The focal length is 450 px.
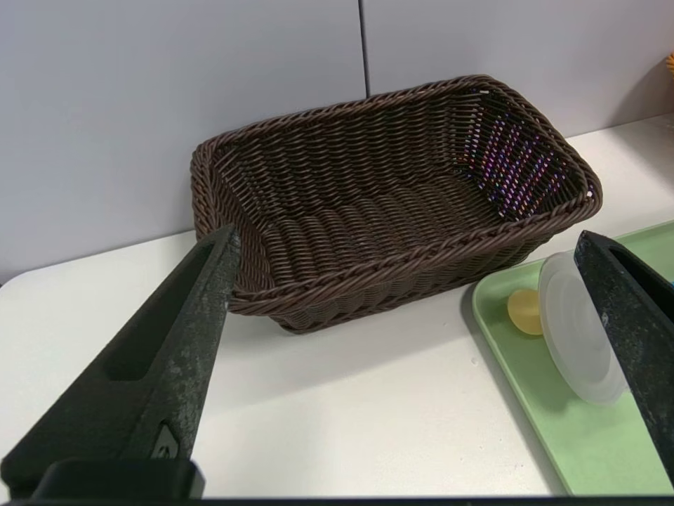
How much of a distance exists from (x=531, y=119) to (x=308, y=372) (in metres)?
0.284

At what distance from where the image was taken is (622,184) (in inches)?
17.99

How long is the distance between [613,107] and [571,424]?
1.266ft

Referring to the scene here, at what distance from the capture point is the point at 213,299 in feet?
0.335

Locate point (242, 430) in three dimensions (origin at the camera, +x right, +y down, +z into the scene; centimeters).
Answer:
(-7.0, 13.3, 34.4)

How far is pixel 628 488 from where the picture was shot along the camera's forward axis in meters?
0.274

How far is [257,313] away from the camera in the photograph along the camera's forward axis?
0.297m

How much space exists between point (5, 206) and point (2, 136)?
75 mm

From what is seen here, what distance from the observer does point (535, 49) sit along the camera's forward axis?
0.429 meters

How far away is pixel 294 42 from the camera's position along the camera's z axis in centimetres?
37.6

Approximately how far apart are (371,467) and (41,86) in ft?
1.229

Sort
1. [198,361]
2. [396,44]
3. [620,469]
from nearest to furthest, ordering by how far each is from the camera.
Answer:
[198,361] < [620,469] < [396,44]

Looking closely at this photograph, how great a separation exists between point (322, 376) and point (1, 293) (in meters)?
0.345

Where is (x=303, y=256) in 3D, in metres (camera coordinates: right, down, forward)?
(-0.030, 0.004, 0.432)

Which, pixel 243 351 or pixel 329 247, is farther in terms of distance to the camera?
pixel 329 247

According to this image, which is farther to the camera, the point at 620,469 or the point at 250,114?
the point at 250,114

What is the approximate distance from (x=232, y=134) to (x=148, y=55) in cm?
8.7

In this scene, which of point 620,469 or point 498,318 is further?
point 498,318

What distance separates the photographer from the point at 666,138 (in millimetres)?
497

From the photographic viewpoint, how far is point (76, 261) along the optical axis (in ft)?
1.603

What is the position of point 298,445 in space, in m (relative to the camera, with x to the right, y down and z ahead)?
(-0.027, 0.139, 0.329)

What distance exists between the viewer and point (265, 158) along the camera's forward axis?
1.403 feet

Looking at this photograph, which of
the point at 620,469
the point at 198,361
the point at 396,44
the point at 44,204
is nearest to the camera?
the point at 198,361
